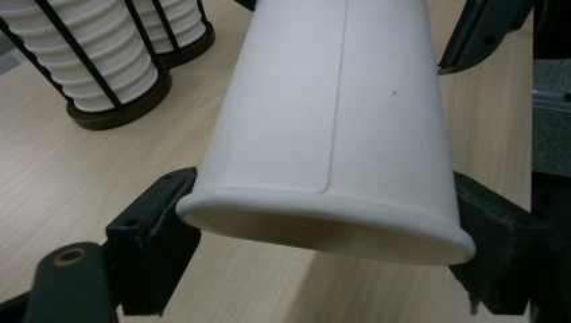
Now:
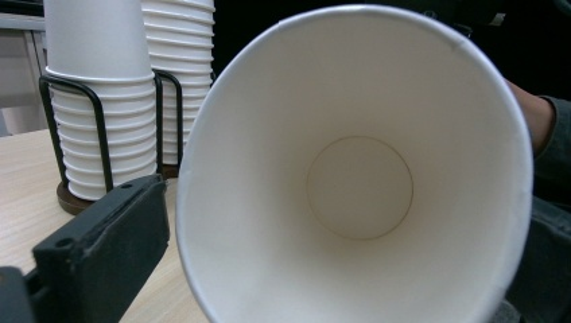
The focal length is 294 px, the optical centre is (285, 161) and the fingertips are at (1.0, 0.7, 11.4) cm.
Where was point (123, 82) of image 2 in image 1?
out of view
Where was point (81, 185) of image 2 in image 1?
[83, 98]
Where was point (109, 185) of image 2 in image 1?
[107, 90]
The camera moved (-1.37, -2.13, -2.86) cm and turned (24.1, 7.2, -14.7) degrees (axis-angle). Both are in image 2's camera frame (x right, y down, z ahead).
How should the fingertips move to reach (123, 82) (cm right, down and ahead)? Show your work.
Match in image 1: out of view, so can't triangulate
Depth ≈ 25.2 cm
Right of the camera ≈ -14.1 cm
Down from the camera ≈ -6.9 cm
From the fingertips = (right, down, depth) − fingertips = (-14.1, -6.9, 25.2) − (1.0, 0.7, 11.4) = (-15.1, -7.6, 13.8) cm
Is that point where the fingertips would close? no
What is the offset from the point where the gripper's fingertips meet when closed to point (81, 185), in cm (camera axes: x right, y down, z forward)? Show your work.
Match in image 1: (83, 98)
Lens distortion: small
With the camera's turn undone = (83, 98) rotated by (-24.1, -7.2, 14.7) degrees = (42, 165)
Parallax in x = 42 − 81 = -39 px
Pixels from centre = 42 − 285 = -243 px
Depth = (focal length × move right − pixels from centre × move ahead) ÷ parallax = (294 × (-1.37) − (-243) × (-2.86)) ÷ (-39) = (-402.78 − 694.98) ÷ (-39) = -1097.76 ÷ (-39) = 28.1 cm
Right of the camera ≈ -19.7 cm
Down from the camera ≈ 2.2 cm
From the fingertips = (right, down, depth) − fingertips = (-19.7, 2.2, 28.1) − (1.0, 0.7, 11.4) = (-20.7, 1.5, 16.7) cm
Is that point where the fingertips would close? no
